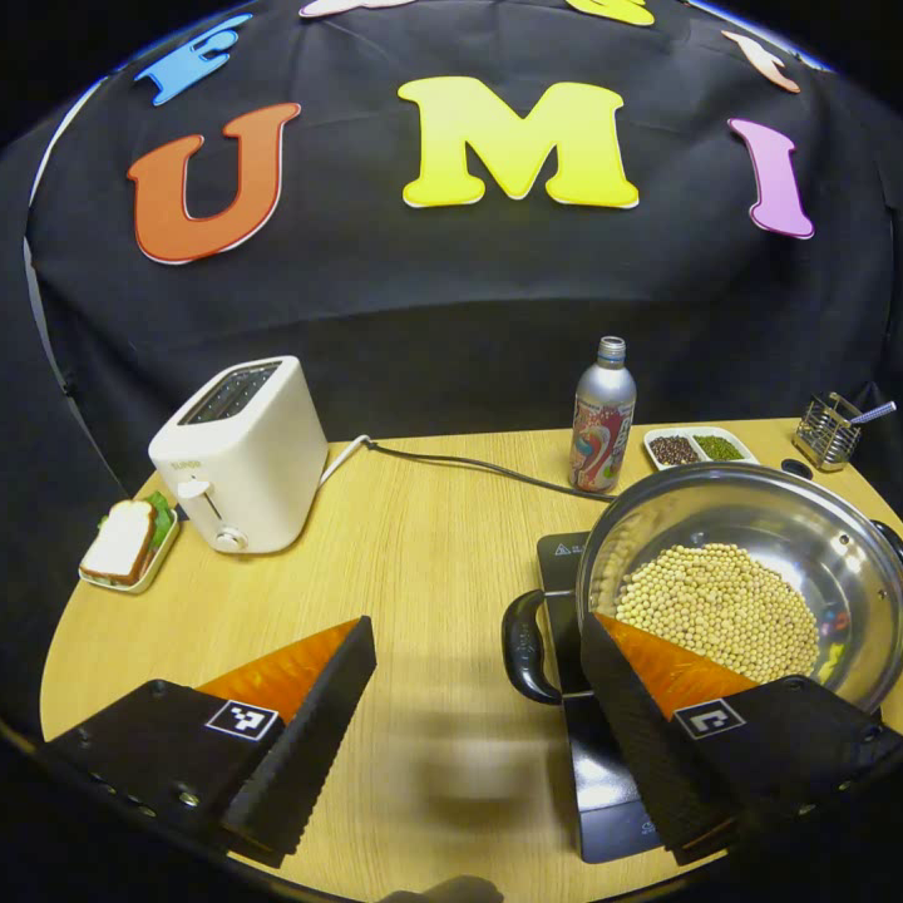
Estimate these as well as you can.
Operator: Is the metal bottle's width under 10 centimeters?
Robot: Yep
Operator: What's the range from the camera to the metal bottle, in cm?
Robot: 36.2 centimeters
Operator: distance from the white toaster near [238, 452] to the steel pot near [792, 526], in cm?
Robot: 46.6 centimeters
